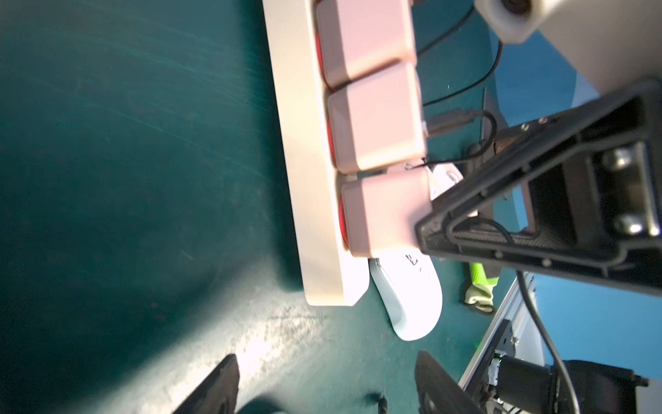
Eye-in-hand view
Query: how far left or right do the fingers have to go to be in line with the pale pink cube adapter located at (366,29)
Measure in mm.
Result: Right 18 millimetres
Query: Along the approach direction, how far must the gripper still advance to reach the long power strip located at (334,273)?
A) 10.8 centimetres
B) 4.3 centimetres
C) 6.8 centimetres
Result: B
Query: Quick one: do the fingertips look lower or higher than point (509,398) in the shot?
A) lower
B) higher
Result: B
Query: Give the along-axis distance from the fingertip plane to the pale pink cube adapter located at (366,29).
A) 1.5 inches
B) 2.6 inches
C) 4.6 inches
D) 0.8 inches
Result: B
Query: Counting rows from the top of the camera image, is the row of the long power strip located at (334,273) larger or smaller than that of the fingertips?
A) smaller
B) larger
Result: A
